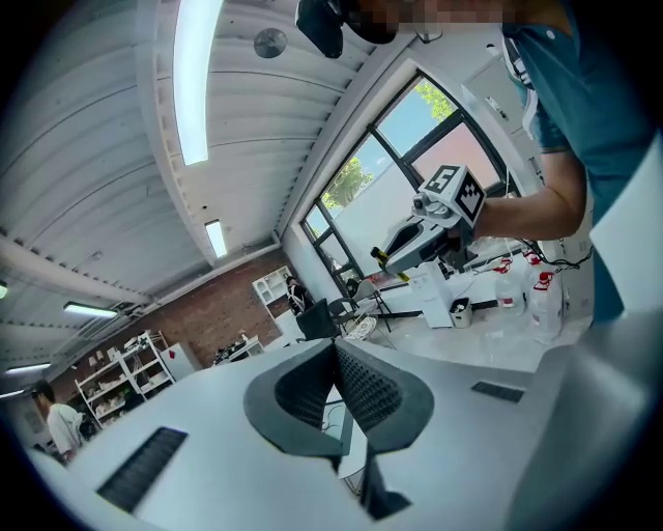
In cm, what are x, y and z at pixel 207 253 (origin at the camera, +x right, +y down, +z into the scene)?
(-334.5, -20.7, 358.3)

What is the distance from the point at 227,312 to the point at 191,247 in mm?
2488

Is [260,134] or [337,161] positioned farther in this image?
[337,161]

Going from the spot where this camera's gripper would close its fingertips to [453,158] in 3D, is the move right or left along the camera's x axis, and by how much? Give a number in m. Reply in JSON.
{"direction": "right", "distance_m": 1.854}

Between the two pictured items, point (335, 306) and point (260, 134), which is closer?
point (260, 134)

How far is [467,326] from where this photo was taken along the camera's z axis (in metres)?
1.76

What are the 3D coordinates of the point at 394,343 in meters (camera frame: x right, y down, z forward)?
(1.135, 1.494, 2.516)

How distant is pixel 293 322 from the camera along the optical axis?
5.14 meters

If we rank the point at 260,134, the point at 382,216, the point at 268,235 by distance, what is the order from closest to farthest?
the point at 260,134 → the point at 382,216 → the point at 268,235

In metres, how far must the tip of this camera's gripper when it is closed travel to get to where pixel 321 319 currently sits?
2.84

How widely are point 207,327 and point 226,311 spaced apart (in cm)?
82.1

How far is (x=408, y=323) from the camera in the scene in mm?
2825

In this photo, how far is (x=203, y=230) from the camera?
3.01 metres

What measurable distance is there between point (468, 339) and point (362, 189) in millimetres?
3308

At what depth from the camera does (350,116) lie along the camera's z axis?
2075 mm

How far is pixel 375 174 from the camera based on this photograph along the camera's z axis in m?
2.82

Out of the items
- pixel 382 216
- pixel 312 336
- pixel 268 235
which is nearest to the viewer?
pixel 312 336

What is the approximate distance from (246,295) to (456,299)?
19.107 feet

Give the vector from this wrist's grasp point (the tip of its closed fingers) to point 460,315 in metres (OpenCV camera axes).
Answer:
(1.857, 0.736, 1.699)

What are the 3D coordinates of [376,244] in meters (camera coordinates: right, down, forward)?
(1.059, -0.399, 3.556)

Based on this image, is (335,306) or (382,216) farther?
(335,306)

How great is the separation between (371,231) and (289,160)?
235.6cm

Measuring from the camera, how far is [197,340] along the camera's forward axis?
12.442 ft

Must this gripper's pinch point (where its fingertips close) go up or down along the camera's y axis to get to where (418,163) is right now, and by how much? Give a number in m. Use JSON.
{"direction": "up", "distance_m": 1.706}

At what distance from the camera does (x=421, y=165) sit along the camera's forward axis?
2.16 metres

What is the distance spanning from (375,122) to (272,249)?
508.9 centimetres

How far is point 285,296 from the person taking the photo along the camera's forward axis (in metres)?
5.50
